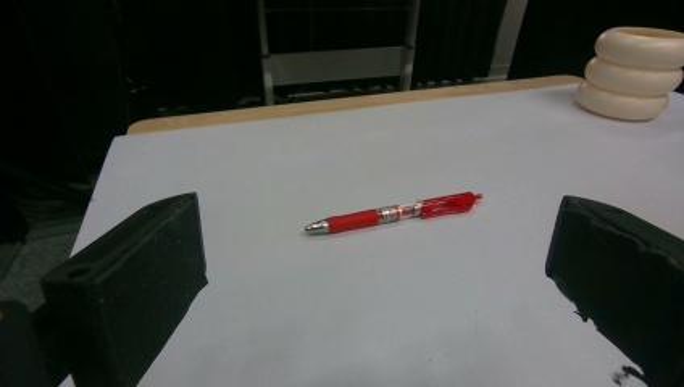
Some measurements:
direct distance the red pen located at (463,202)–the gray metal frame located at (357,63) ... 1.726 m
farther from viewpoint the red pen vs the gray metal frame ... the gray metal frame
